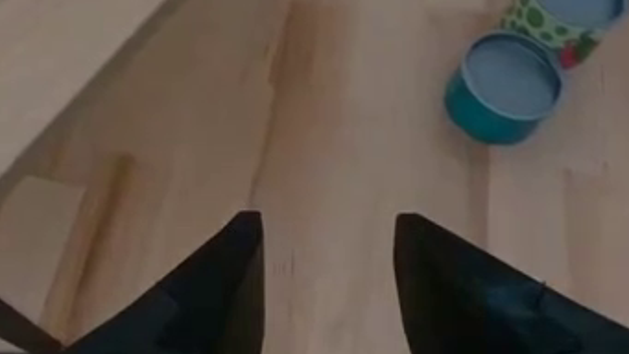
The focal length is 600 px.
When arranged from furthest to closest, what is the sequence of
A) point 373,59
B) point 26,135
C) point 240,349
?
point 373,59 → point 26,135 → point 240,349

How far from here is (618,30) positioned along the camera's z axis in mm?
425

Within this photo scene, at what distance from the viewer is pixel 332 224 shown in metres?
0.336

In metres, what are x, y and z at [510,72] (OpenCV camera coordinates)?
(0.118, -0.064, 0.366)

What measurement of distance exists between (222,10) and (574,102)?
0.783ft

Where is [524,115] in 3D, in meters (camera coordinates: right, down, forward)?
(0.123, -0.036, 0.354)

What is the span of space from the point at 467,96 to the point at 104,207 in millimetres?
217

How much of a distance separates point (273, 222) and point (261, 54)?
114 mm

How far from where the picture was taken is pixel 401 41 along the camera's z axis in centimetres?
39.7

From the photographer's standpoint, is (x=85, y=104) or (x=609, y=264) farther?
(x=609, y=264)

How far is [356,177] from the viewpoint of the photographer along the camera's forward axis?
1.151ft

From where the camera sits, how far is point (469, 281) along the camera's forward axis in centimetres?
7.9

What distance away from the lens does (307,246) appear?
32.9cm

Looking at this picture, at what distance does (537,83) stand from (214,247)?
1.057ft

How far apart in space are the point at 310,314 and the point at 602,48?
27.5cm

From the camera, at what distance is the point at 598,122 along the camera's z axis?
38.9cm

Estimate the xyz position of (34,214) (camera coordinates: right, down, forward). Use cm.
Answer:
(-15.2, 2.0, 31.6)

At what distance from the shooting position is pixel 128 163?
13.24 inches

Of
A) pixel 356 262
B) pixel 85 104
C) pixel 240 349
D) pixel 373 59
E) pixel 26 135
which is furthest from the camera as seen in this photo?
pixel 373 59

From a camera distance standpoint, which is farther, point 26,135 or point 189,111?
point 189,111

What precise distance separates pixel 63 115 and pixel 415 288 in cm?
14.8

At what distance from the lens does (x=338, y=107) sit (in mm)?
369

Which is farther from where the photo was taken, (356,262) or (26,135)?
(356,262)
